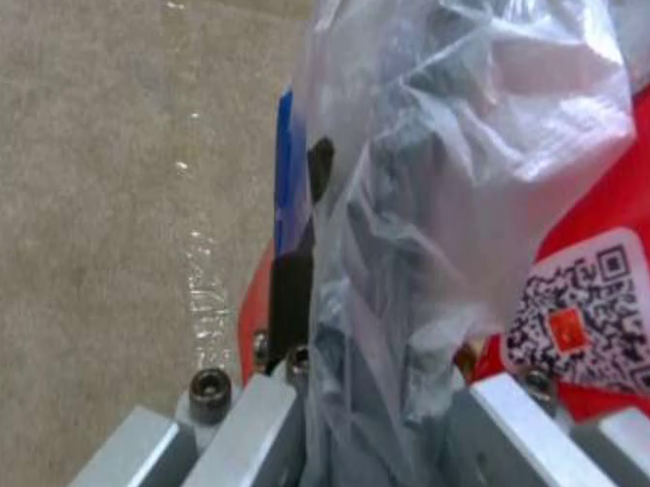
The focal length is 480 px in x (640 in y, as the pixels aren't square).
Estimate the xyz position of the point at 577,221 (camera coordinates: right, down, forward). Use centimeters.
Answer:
(5.4, -0.4, 10.6)

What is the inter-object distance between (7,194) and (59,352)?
0.153 meters

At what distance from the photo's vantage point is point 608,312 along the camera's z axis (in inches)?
4.00

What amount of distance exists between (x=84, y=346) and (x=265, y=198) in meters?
0.263

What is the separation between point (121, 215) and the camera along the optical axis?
1.750ft

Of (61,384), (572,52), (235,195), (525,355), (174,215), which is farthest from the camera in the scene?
(235,195)

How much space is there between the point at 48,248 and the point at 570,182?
51.3cm

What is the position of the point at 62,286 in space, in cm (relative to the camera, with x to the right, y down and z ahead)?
(-26.8, 3.3, 47.0)

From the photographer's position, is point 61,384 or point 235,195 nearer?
point 61,384

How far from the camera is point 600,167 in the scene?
0.096 metres

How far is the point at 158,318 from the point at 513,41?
468 mm

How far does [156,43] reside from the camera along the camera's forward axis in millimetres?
680

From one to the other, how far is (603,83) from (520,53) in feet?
0.059

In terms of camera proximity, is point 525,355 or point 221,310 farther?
point 221,310

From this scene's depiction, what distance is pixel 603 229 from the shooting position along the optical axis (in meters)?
0.101

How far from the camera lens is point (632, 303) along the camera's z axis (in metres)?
0.098

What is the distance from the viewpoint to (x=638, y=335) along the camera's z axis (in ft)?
0.321

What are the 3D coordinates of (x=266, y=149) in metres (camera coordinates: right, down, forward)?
(-0.081, -0.098, 0.658)

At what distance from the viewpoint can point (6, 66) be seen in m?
0.558

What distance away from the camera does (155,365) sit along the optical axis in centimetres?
47.5

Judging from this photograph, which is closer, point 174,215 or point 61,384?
point 61,384

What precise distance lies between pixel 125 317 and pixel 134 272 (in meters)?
0.043

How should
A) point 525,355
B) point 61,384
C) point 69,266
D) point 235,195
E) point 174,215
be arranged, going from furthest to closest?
point 235,195, point 174,215, point 69,266, point 61,384, point 525,355
